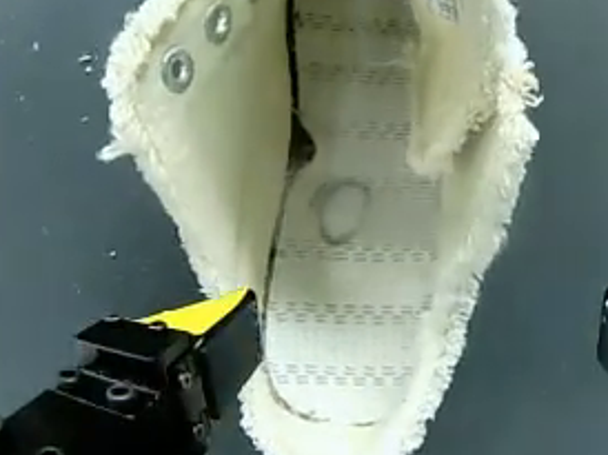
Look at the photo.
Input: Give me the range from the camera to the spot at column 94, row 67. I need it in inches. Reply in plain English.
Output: It's about 8.0 inches away.
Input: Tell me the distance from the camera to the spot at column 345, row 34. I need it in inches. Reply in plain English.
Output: Roughly 7.3 inches.
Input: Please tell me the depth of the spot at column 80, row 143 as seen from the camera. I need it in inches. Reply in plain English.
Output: It's about 8.0 inches away.
